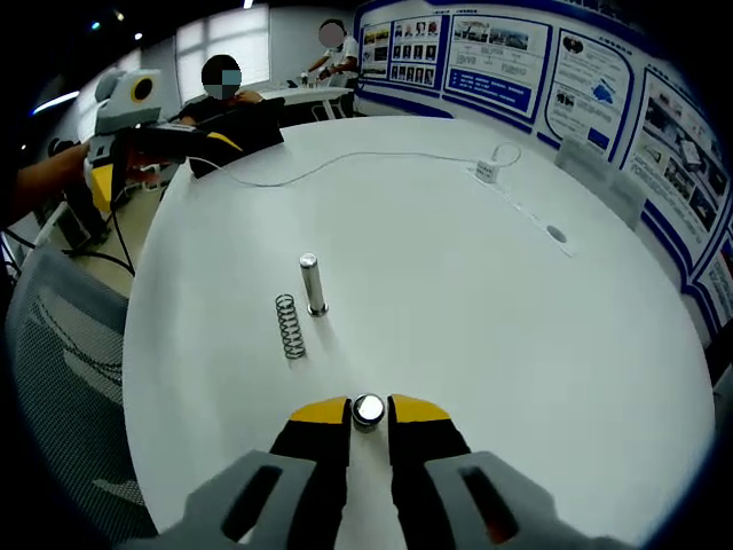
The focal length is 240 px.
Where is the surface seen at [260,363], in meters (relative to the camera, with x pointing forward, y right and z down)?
(0.161, -0.082, 0.060)

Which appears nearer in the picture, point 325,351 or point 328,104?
point 325,351

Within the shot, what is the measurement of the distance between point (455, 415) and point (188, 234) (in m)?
0.36

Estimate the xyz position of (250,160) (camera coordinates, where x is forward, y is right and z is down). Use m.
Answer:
(0.410, -0.250, -0.255)

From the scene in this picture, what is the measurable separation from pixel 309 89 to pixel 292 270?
2372 millimetres

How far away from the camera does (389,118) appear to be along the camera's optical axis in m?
0.67

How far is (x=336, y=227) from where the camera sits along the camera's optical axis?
265 mm

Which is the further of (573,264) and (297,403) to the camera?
(573,264)

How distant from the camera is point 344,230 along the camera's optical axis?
0.26 metres

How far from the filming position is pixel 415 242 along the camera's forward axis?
0.26 metres

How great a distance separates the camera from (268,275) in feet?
0.71

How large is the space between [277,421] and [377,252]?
0.18 m

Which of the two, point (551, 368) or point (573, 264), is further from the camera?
point (573, 264)

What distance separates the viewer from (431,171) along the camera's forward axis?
1.266 feet

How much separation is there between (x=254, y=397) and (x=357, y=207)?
0.24m

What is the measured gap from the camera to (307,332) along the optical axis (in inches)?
7.11

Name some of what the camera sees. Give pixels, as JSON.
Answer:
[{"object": "pin", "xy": [367, 408]}]

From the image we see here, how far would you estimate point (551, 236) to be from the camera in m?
0.29
